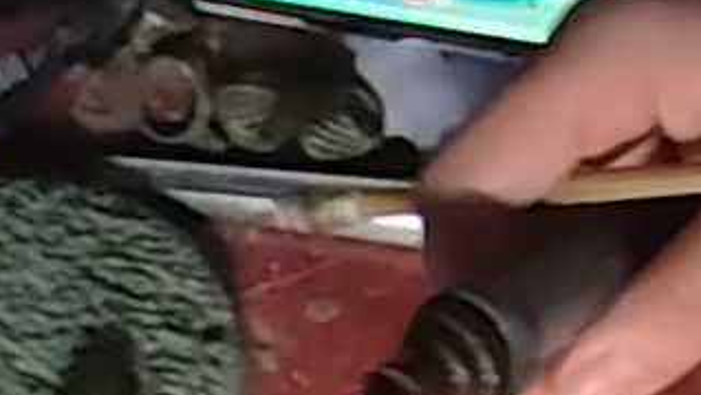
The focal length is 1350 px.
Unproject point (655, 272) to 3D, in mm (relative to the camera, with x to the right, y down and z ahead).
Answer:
(57, 14, 259)

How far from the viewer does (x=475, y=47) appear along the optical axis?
38.1cm

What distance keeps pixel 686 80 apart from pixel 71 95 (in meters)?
0.186

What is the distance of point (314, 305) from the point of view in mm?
351

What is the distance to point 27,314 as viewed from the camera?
1.053ft

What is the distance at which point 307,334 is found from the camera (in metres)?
0.347

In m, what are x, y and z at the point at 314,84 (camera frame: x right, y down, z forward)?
(-0.010, -0.031, 0.377)

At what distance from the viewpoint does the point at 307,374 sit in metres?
0.343

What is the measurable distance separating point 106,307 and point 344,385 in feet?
0.209

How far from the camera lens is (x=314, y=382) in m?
0.342

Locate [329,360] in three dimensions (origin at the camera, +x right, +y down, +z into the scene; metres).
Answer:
(-0.005, 0.041, 0.344)

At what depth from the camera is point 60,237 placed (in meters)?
0.333

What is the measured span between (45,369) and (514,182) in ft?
0.404

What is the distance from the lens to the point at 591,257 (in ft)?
0.873

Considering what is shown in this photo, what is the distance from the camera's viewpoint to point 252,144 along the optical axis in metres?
0.362

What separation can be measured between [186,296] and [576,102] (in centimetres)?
11.5

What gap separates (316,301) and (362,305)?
0.012 meters
